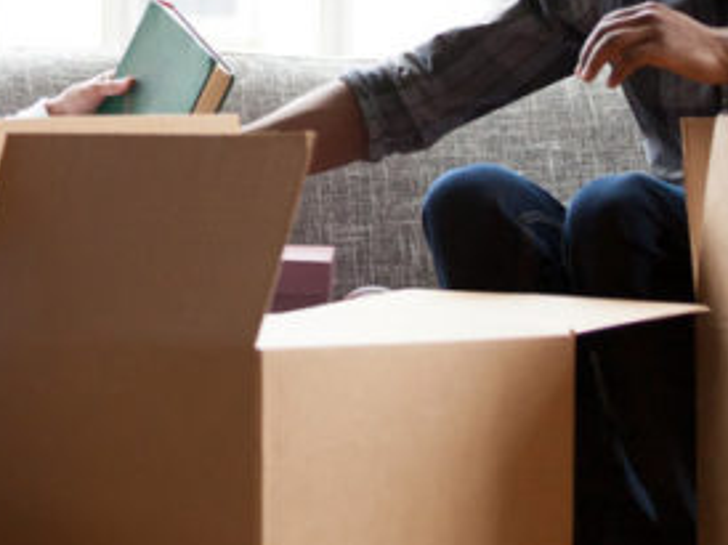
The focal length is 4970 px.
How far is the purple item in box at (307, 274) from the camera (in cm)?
514.5
